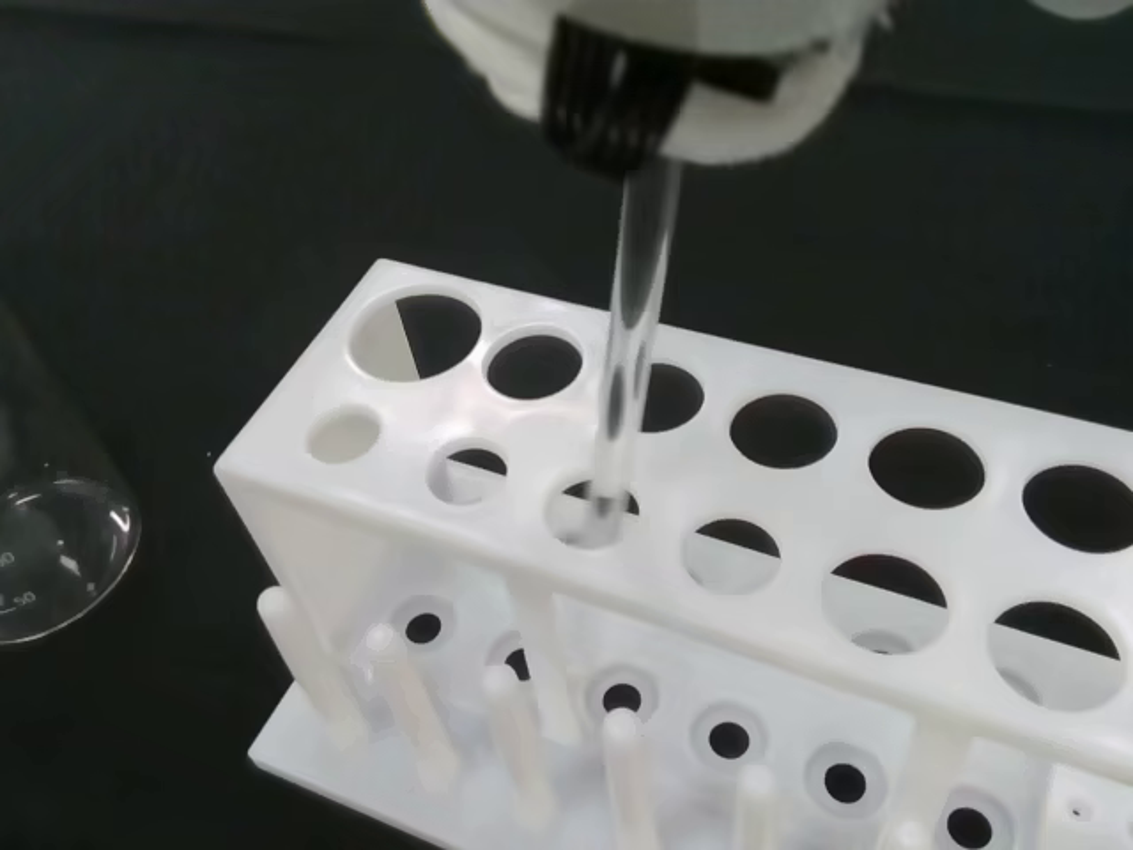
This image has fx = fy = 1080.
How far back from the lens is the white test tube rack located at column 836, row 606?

That's 28.5 centimetres.

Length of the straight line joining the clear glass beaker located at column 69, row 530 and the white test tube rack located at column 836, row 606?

20.7 centimetres or so.

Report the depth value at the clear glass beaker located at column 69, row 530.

Looks like 29.7 centimetres.

